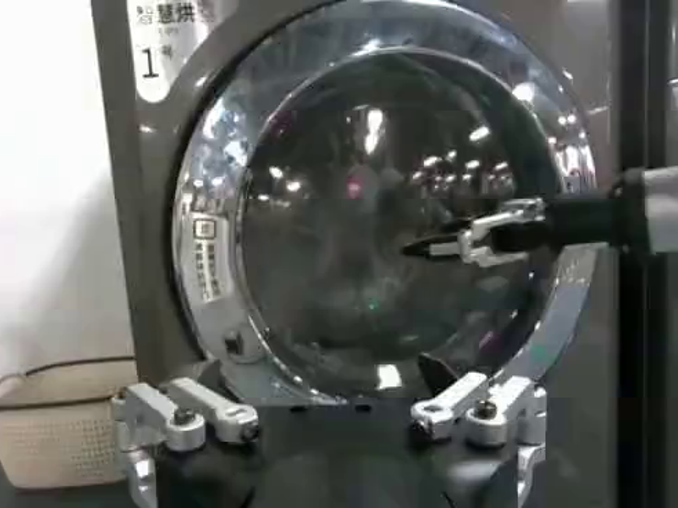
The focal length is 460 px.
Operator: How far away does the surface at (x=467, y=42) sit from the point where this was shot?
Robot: 0.541m, roughly.
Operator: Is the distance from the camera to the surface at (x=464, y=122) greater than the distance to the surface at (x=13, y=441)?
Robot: no
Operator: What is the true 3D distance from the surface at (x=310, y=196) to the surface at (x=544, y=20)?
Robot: My estimate is 0.404m.
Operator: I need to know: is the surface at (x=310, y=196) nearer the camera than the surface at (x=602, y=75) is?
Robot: yes
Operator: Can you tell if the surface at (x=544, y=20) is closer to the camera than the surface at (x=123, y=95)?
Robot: no
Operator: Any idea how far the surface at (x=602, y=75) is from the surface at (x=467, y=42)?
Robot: About 0.250m apart.
